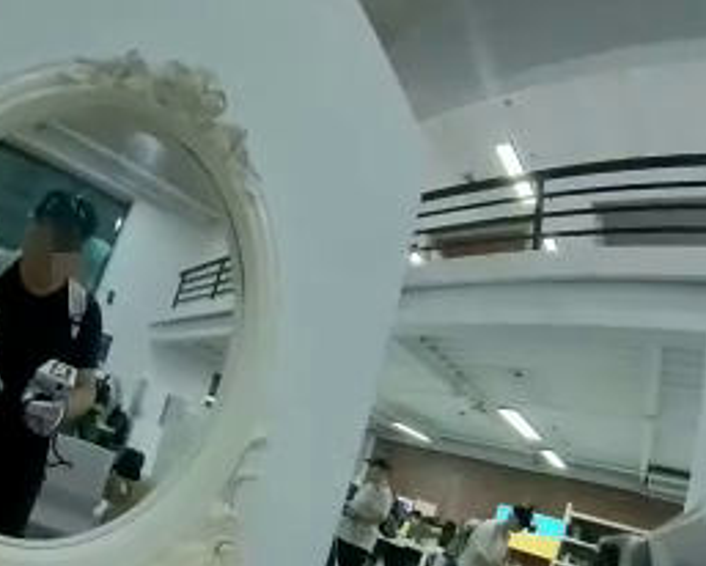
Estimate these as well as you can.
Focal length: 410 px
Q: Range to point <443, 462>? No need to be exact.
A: About 496 centimetres.
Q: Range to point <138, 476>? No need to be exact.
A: About 45 centimetres.
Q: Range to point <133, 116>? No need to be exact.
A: About 49 centimetres.
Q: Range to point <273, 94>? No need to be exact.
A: About 70 centimetres.
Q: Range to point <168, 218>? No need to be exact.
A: About 54 centimetres.
